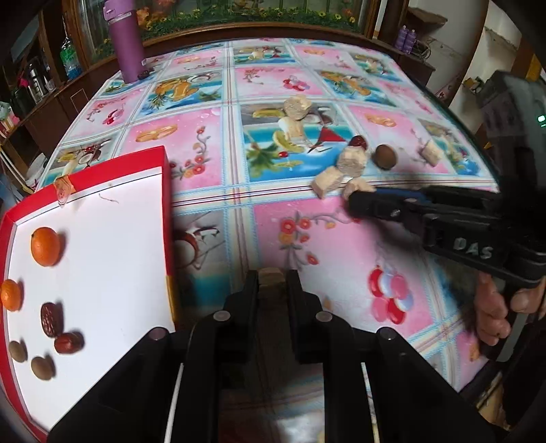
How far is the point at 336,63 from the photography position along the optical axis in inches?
13.57

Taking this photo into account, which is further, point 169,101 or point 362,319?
point 169,101

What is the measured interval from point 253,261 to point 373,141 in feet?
0.627

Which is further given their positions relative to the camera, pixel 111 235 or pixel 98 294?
pixel 111 235

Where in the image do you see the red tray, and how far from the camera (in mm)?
(164, 160), 141 mm

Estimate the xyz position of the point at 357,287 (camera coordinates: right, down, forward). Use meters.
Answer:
(0.059, 0.043, 0.129)

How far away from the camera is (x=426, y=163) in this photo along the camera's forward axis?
0.665 feet

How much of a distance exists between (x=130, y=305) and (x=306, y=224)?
5.39 inches

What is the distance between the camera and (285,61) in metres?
0.322

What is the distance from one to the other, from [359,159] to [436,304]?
13.9cm

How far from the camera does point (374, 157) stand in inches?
7.22

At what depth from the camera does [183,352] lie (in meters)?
0.061

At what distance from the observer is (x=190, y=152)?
18.3 centimetres

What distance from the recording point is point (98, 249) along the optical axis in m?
0.123

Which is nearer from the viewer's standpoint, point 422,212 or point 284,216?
point 422,212

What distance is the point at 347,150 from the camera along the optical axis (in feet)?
0.537

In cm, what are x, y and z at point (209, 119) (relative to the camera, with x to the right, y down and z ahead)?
(-7.0, -11.9, 20.9)

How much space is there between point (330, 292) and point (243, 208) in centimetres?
8.6
